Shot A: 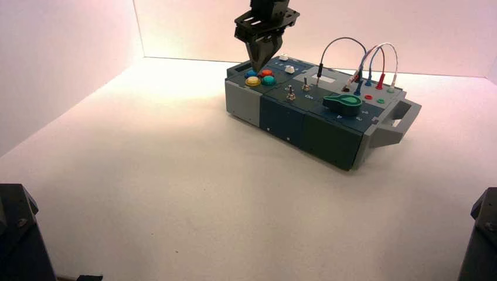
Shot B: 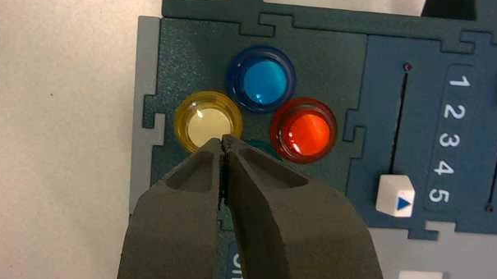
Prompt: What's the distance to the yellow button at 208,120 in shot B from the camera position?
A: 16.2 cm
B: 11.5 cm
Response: A

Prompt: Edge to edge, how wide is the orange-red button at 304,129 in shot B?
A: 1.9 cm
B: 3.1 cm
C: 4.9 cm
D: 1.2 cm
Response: B

